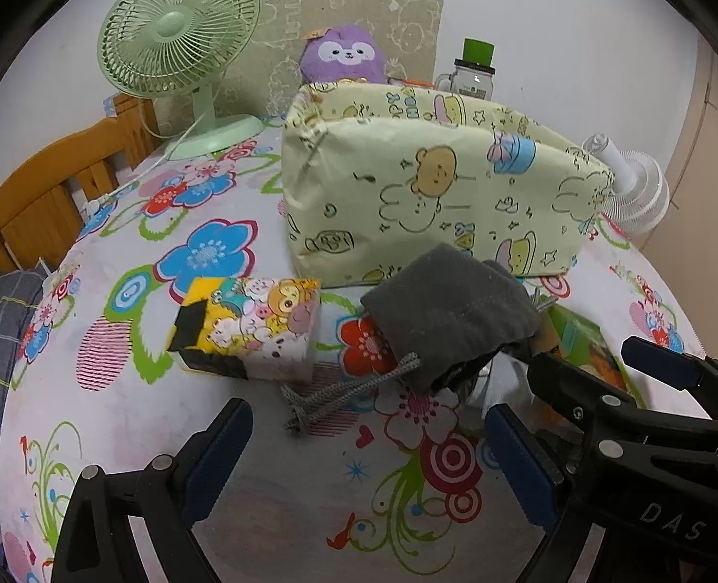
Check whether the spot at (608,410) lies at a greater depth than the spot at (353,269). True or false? false
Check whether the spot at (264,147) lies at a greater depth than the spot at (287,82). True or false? false
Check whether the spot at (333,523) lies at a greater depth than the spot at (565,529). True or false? true
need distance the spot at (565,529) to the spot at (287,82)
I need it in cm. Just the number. 64.1
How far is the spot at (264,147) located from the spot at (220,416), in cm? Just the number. 36.8
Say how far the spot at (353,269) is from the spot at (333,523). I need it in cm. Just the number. 12.4
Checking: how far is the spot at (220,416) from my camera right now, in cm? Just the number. 8.7
